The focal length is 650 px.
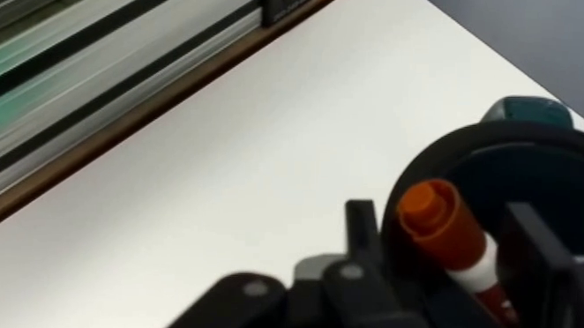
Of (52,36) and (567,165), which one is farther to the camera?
(52,36)

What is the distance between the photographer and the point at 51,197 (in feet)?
0.90

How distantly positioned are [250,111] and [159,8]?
6.1 cm

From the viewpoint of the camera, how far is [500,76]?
33.2 cm

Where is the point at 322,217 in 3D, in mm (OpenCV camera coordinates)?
(13, 23, 280)

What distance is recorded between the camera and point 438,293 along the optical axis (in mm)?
173

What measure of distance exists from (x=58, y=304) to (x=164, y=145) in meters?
0.08

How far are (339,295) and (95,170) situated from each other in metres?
0.19

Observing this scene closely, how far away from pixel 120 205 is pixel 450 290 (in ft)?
0.51

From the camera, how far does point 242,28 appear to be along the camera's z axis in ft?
1.04

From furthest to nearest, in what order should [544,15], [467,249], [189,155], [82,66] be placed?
[544,15] → [189,155] → [82,66] → [467,249]

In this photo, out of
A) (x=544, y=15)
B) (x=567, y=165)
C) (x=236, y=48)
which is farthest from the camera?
(x=544, y=15)

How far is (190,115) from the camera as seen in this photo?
0.986 feet

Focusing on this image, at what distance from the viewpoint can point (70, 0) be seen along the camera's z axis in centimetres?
32.5

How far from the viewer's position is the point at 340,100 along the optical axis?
0.31m

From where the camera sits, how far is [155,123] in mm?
297

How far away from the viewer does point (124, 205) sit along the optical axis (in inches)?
10.81

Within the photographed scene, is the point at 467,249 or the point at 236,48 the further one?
the point at 236,48

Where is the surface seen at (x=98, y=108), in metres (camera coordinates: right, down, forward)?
(-0.082, -0.023, 0.278)

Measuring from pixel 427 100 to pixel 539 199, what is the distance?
10.2cm

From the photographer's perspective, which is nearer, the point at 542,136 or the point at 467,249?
the point at 467,249

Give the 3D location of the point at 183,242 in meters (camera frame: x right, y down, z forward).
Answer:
(-0.045, 0.033, 0.269)

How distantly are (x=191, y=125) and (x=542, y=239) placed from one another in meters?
0.19
